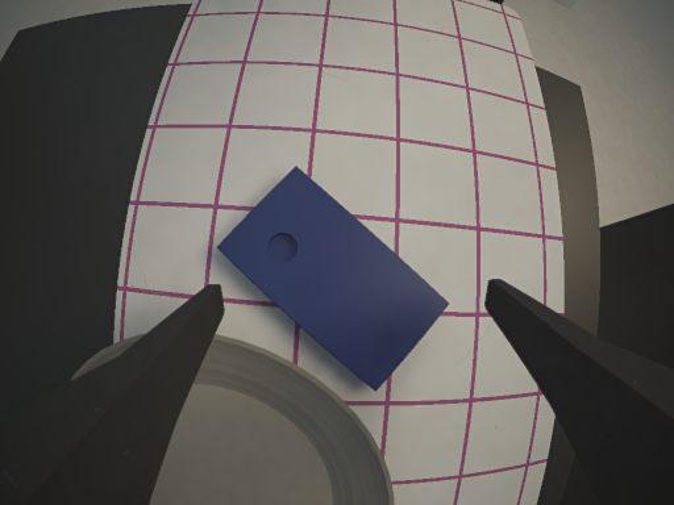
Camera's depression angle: 80°
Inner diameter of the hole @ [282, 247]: 1.4 cm
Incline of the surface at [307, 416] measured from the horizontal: 35°
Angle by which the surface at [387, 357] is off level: 0°
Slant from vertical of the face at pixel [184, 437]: 90°
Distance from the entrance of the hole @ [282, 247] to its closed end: 0.4 cm
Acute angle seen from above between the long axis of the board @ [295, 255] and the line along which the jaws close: 43°
